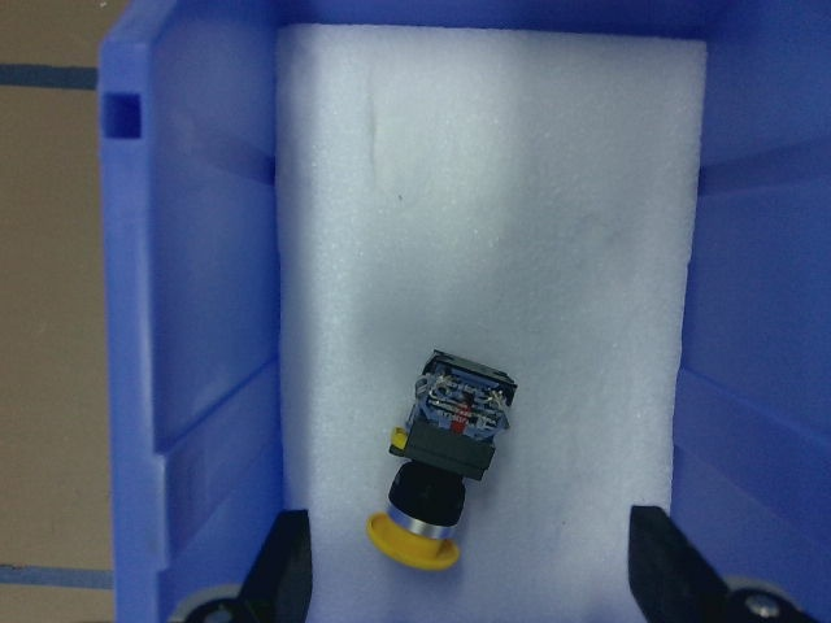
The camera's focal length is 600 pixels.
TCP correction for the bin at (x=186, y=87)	7.4 cm left and 11.7 cm up.
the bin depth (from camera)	16.0 cm.
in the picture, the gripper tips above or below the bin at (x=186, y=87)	Below.
